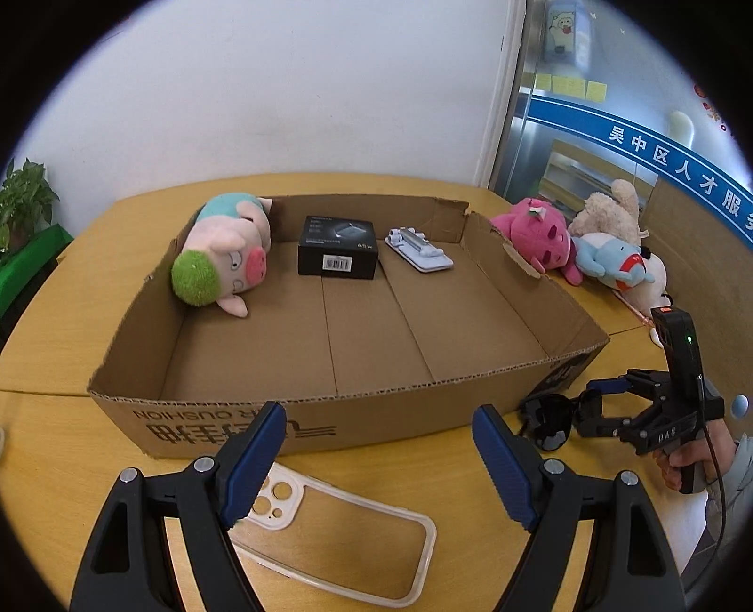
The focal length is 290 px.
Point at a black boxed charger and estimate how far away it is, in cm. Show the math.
Pixel: (338, 247)
Endpoints: (298, 244), (378, 251)
Span in pixels = sqrt((378 - 298)^2 + (251 - 244)^2) = 80 px
True span: about 9.6 cm
Depth = focal length * true span / span in pixels = 290 * 9.6 / 80 = 34.8 cm
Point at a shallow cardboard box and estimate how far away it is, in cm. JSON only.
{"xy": [358, 414], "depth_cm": 16.4}
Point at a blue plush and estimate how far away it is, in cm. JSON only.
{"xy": [612, 259], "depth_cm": 39.3}
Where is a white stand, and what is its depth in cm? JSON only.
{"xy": [419, 247], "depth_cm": 40.4}
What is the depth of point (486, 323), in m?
0.334
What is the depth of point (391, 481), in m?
0.188
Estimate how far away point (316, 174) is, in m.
0.766
